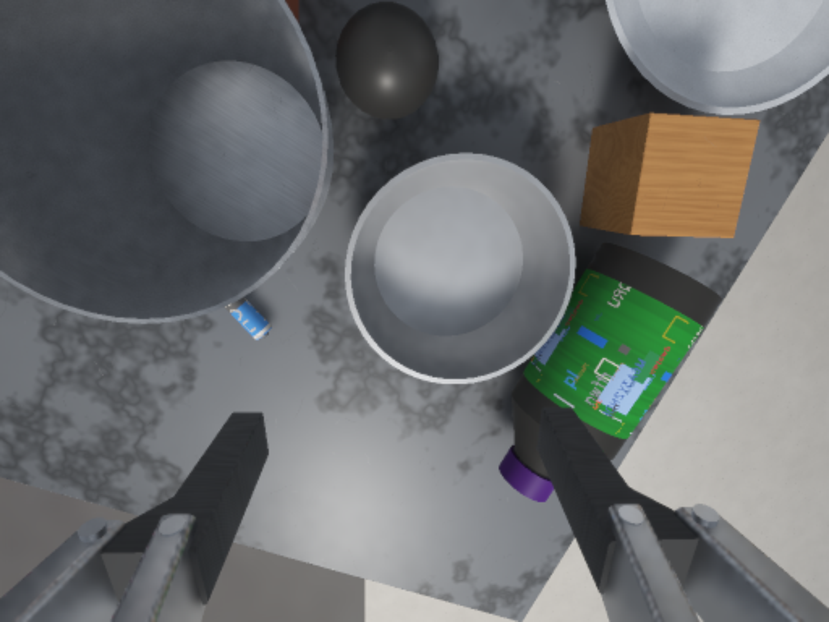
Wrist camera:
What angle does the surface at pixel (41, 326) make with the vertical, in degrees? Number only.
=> 90
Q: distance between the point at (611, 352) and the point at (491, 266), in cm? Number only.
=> 7.4
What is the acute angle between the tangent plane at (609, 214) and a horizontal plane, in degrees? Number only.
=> 90
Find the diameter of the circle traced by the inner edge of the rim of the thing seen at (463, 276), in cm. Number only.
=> 10.2
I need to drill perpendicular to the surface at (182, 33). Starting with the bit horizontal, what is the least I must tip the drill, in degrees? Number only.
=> 6
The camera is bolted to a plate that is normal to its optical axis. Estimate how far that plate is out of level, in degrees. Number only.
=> 17
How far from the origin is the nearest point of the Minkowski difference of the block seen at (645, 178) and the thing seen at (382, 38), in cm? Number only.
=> 8.6
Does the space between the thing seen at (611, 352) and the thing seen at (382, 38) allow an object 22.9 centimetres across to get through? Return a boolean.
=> false
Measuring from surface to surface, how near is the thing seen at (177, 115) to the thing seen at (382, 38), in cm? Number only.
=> 1.2
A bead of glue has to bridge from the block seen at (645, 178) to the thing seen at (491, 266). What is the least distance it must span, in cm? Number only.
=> 2.0
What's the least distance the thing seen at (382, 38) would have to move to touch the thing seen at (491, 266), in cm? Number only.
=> 2.1
